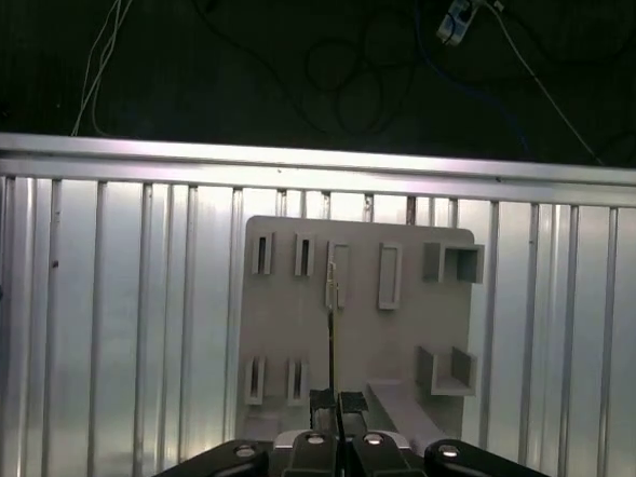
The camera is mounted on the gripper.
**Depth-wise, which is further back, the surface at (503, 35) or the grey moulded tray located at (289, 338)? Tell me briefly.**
the surface at (503, 35)

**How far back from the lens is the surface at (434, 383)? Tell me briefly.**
348mm from the camera.

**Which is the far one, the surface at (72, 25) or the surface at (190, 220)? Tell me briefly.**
The surface at (72, 25) is deeper.

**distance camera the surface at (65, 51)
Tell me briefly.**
I'd estimate 1173mm.

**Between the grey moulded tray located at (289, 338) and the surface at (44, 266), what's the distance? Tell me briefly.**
roughly 225mm

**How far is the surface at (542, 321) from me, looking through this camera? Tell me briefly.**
Roughly 406mm.

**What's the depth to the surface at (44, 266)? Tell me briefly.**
It's about 368mm away.

